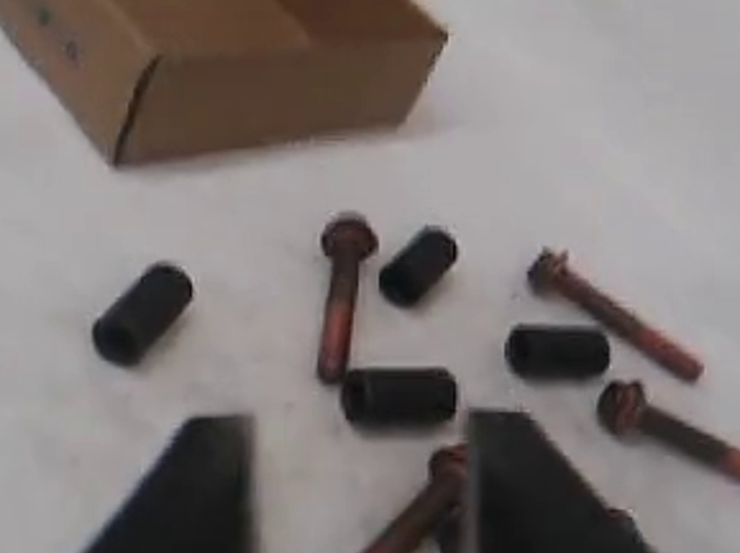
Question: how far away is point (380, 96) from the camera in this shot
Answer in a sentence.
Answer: Point (380, 96) is at a depth of 509 mm.

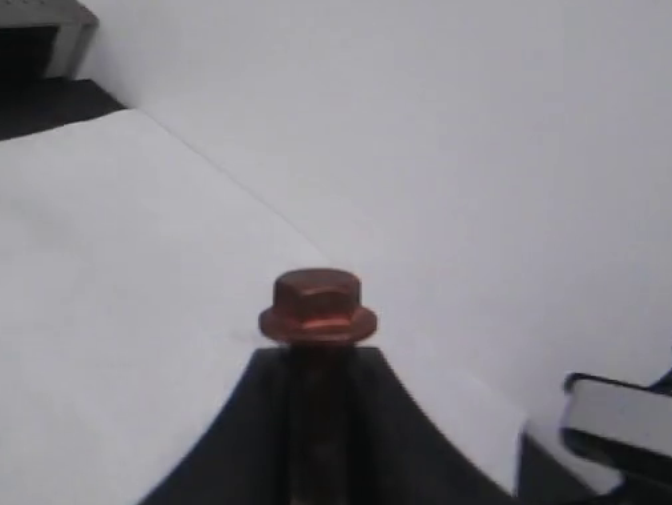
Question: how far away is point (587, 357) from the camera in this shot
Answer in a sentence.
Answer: Point (587, 357) is at a depth of 662 mm.

